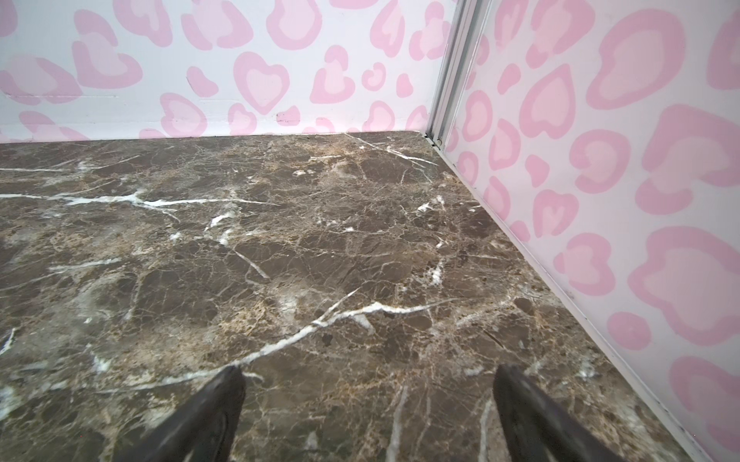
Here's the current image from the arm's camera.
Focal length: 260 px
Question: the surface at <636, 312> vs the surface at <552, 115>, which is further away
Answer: surface at <552, 115>

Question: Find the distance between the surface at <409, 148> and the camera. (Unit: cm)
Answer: 39.8

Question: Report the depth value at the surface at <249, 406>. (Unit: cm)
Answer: 15.7

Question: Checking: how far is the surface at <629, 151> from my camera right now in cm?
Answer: 23.9

